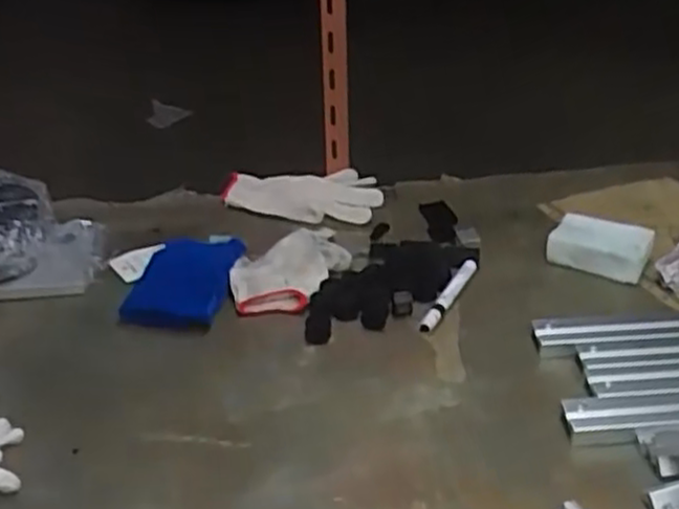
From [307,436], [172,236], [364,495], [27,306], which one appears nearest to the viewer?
[364,495]

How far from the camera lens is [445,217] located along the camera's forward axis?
1.06 meters

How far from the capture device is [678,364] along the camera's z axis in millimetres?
756

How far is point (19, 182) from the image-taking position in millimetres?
957

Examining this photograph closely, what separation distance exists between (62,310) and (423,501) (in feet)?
1.55

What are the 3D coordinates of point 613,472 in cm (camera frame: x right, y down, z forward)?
(23.2, 18.5, 66.0)

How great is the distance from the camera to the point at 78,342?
0.84 m

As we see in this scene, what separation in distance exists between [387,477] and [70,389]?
0.32 m

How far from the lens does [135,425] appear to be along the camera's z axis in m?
0.72

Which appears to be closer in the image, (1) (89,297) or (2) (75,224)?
(1) (89,297)

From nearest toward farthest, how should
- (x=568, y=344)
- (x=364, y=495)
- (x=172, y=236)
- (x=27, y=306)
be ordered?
(x=364, y=495) < (x=568, y=344) < (x=27, y=306) < (x=172, y=236)

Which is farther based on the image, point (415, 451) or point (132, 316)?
point (132, 316)

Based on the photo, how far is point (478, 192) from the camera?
1.09m

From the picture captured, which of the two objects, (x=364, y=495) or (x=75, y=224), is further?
(x=75, y=224)

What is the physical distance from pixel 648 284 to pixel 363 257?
0.34 m

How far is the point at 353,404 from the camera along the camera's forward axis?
75.4 cm

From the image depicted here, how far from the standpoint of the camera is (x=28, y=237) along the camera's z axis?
87.1cm

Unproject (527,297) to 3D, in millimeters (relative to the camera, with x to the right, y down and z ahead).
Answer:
(215, 50, 898)

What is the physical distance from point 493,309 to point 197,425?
35.3 cm

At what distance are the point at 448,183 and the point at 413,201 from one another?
0.245 ft

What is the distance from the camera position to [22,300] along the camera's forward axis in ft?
2.92

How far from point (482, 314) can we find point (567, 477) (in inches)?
9.91

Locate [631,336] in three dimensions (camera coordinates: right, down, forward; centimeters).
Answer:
(29.6, 8.3, 78.8)
